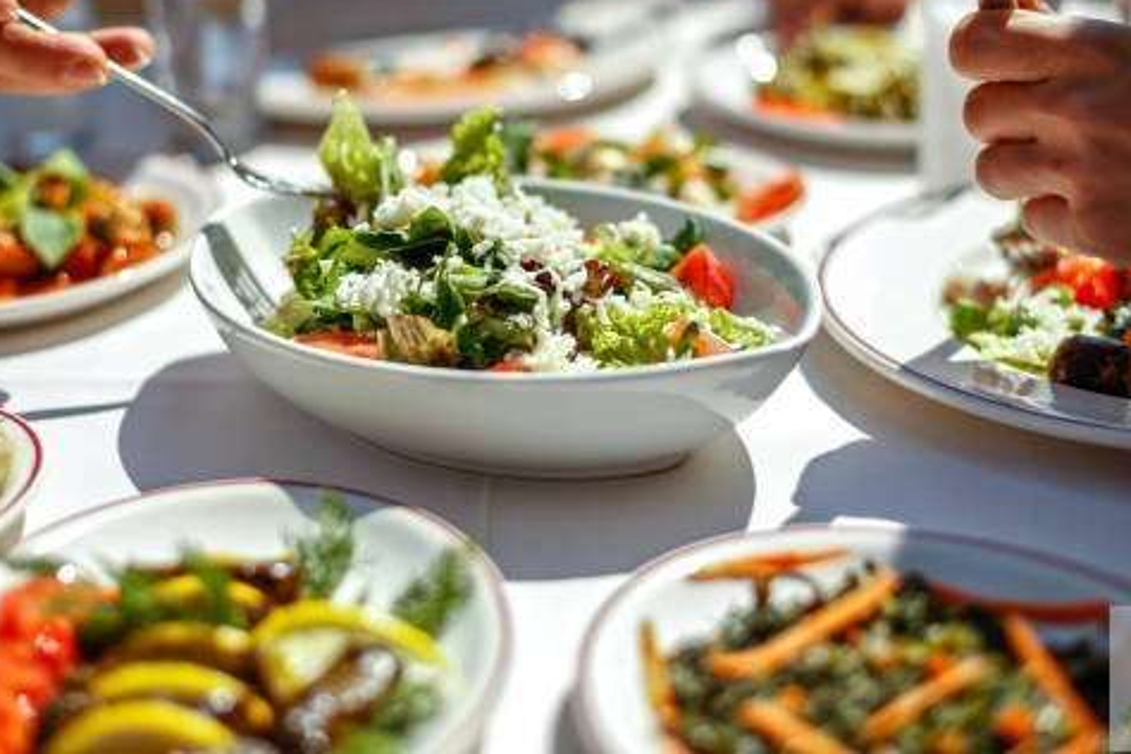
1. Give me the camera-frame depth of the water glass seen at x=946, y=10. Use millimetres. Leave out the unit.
1075
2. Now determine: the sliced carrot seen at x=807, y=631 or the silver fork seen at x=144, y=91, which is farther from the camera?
silver fork
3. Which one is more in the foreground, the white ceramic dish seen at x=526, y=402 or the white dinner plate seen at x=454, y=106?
white ceramic dish
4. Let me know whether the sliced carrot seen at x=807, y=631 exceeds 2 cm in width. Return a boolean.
false
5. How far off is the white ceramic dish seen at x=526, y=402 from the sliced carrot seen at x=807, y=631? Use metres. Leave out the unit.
0.132
